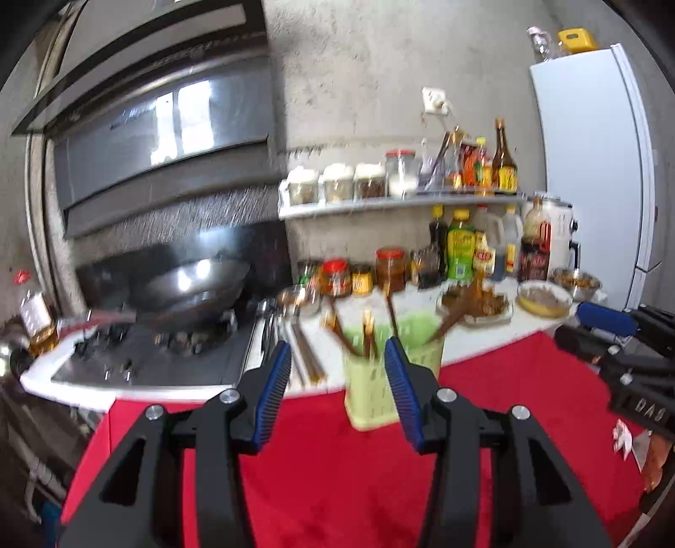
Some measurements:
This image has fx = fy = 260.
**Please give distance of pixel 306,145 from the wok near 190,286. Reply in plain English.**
Straight-line distance, pixel 306,145 to the wok near 190,286: 54.3 cm.

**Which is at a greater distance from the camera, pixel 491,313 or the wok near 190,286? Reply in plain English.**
Comparing pixel 491,313 with the wok near 190,286, the object at greater depth is the wok near 190,286.

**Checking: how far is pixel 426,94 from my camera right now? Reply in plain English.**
Pixel 426,94 lies at roughly 64.6 cm from the camera.

